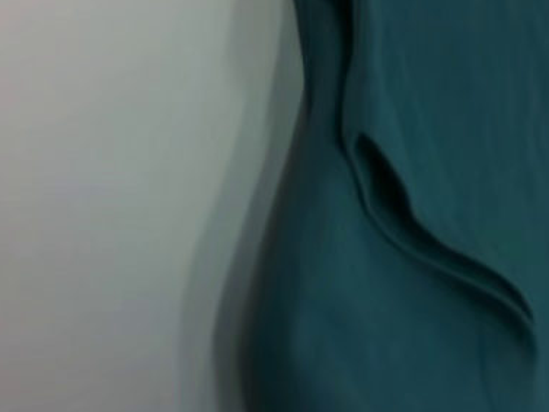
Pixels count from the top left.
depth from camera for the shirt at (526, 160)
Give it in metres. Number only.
0.351
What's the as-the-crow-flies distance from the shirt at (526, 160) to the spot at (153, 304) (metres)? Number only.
0.219
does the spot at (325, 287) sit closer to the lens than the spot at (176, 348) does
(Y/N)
N
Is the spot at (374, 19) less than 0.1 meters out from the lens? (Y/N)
N
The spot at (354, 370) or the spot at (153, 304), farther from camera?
spot at (354, 370)
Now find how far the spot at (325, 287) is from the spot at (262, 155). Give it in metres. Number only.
0.036
